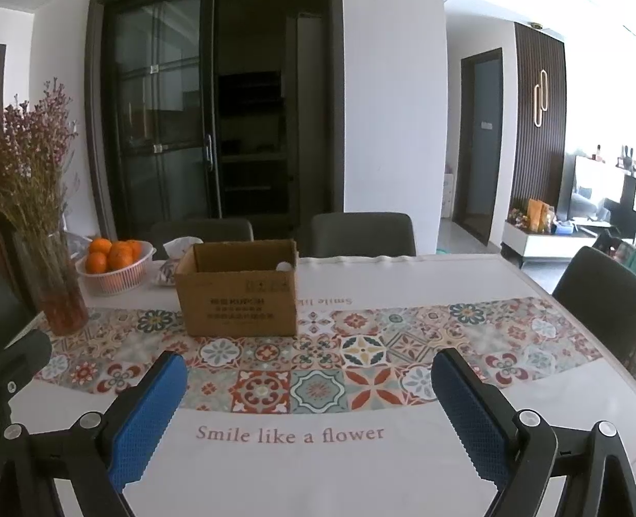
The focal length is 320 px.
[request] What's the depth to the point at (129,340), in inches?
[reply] 23.0 inches
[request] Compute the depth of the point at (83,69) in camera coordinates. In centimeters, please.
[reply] 130.4 centimeters
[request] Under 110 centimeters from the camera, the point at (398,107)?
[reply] no
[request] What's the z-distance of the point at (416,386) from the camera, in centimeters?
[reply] 49.4 centimeters
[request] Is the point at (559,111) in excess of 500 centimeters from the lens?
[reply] no
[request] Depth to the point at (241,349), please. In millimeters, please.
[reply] 588 millimeters
